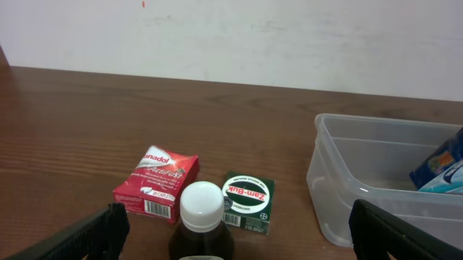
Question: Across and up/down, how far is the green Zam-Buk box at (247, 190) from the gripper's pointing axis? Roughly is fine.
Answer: The alignment correction needed for the green Zam-Buk box at (247, 190) in the gripper frame is 2 centimeters right and 11 centimeters down.

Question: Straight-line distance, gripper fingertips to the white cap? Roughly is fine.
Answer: Estimated at 7 centimeters.

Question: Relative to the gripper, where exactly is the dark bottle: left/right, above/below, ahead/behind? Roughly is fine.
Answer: You'd move 2 centimeters left, 7 centimeters down and 4 centimeters forward.

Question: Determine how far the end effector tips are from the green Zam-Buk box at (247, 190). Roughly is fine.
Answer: Around 19 centimeters to the green Zam-Buk box at (247, 190).

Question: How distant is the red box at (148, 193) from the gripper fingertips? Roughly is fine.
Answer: My estimate: 19 centimeters.

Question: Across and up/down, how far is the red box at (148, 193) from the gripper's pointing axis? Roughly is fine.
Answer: Aligning the claw with the red box at (148, 193) in the gripper's own frame takes 9 centimeters left and 10 centimeters down.

